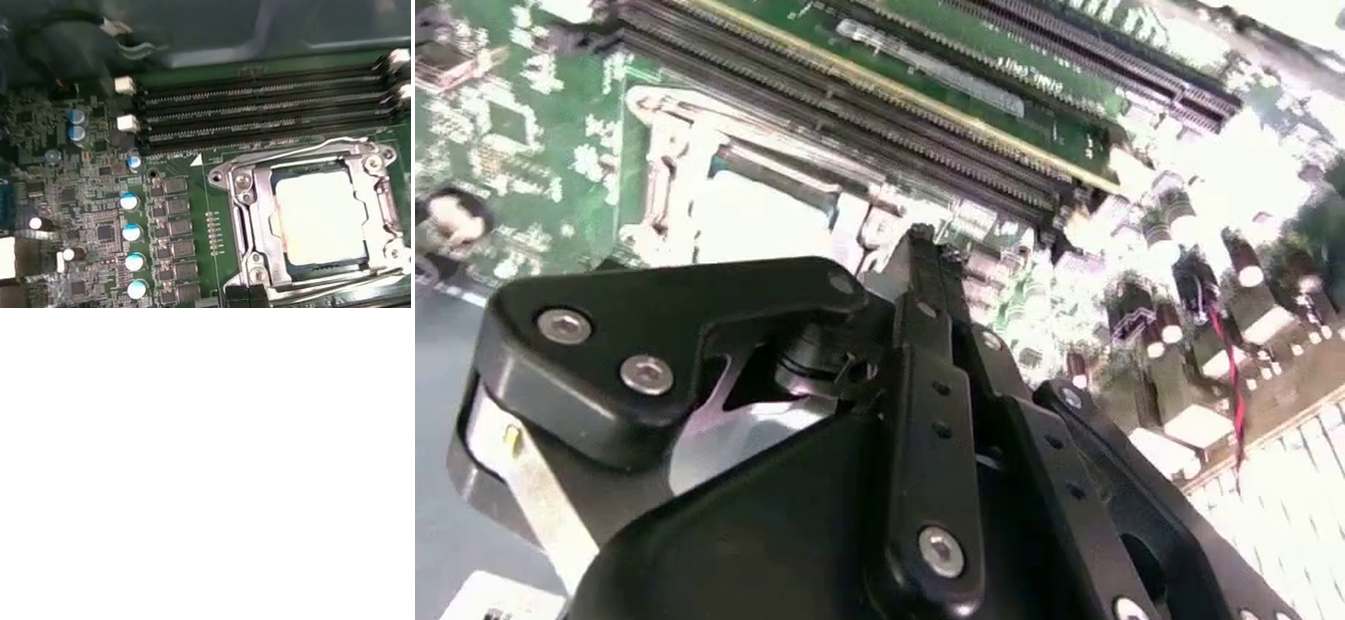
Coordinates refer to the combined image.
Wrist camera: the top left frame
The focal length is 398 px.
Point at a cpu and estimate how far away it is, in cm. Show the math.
Pixel: (321, 217)
Endpoints: (315, 172), (325, 263)
Size in the image = √((325 − 315)² + (263 − 172)²) = 92 px
Physical size ≈ 4.5 cm
Distance from the camera = focal length × physical size ÷ size in the image = 398 × 4.5 ÷ 92 = 19.5 cm
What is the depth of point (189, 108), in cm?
21.1
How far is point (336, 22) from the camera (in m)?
0.200
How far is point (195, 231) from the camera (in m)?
0.198
